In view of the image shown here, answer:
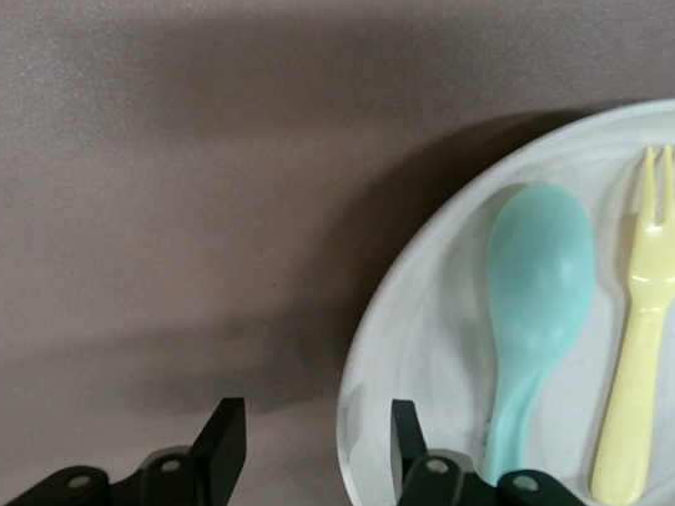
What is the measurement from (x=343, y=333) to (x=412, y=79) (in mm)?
88

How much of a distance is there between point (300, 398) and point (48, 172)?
0.111 meters

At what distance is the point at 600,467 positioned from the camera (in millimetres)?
205

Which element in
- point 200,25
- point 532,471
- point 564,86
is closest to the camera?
point 532,471

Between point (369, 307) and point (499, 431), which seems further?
point (499, 431)

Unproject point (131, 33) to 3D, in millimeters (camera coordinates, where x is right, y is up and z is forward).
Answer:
(-56, 60, 132)

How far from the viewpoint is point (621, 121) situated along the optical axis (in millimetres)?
151

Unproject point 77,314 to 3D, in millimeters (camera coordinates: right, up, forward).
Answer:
(-83, -20, 156)

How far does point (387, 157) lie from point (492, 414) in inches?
4.47

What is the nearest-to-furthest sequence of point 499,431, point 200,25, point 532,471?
point 532,471 < point 200,25 < point 499,431

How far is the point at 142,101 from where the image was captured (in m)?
0.138

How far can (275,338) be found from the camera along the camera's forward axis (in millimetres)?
169

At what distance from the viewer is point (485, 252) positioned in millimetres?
170

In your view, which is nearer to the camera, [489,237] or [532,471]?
[532,471]

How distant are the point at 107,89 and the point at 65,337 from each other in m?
0.080

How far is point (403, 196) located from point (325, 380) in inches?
2.90

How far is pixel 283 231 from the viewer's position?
0.515ft

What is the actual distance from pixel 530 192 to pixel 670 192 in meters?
0.050

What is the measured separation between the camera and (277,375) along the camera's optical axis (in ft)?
0.571

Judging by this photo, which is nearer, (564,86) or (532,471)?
(532,471)

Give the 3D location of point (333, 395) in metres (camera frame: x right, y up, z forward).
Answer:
(-0.001, -0.054, 0.182)

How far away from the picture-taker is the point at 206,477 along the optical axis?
121mm

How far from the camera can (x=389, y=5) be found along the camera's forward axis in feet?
0.458
